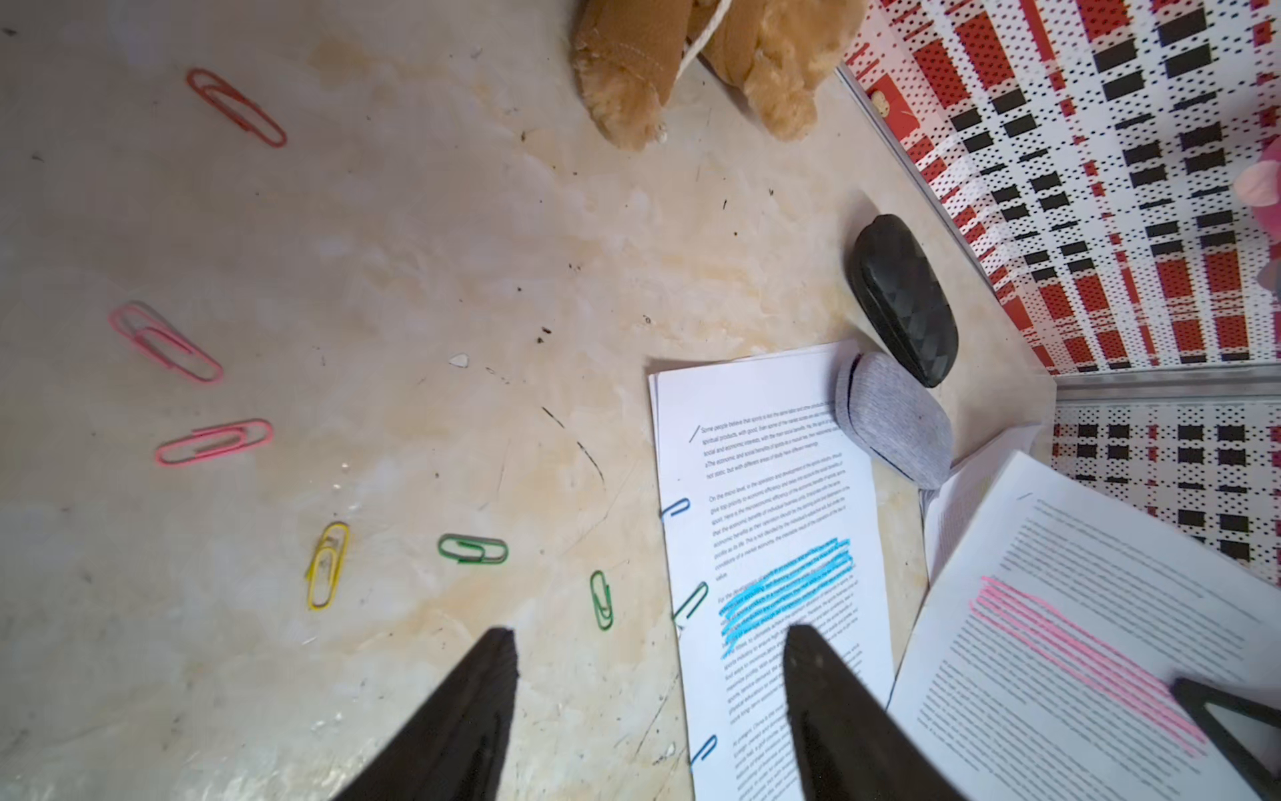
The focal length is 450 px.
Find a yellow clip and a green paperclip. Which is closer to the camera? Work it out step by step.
Yellow clip: at (331, 543), depth ~ 16.3 cm
Green paperclip: at (464, 543), depth ~ 18.8 cm
Compare the depths: 16.3 < 18.8
Answer: yellow clip
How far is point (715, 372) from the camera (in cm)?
27.1
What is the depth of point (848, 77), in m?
0.399
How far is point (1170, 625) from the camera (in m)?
0.331
